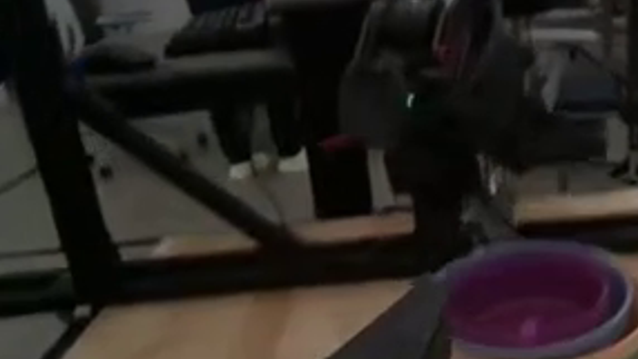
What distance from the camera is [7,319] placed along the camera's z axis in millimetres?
837

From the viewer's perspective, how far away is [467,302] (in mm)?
547

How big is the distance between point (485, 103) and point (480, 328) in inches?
7.45

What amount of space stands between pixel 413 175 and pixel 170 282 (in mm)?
282

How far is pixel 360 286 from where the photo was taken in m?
0.75

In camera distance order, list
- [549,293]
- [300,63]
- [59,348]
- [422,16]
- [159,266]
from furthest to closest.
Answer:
[300,63], [159,266], [59,348], [422,16], [549,293]

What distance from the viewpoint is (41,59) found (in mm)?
726

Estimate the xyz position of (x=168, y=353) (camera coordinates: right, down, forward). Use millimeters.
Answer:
(-131, 157, 692)

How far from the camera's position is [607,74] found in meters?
2.60

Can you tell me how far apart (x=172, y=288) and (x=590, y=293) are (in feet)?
1.50

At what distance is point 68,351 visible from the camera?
0.73 metres

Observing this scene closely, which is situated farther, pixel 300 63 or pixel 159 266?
pixel 300 63

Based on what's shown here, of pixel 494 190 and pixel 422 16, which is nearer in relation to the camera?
pixel 422 16

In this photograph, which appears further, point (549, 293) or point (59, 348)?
point (59, 348)

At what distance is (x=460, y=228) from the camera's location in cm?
74.7

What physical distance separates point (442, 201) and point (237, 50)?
50.1 cm

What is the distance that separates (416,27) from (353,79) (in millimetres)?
73

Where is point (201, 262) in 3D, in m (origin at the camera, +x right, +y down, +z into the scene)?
(-0.123, 0.091, 0.841)

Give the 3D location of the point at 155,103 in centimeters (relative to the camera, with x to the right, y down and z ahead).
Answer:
(-20.9, -10.0, 102.8)

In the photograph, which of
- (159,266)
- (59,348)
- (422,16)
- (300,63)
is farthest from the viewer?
(300,63)

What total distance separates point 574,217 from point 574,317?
36.5 centimetres

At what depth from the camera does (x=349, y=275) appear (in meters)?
0.77

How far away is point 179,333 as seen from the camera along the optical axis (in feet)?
2.38
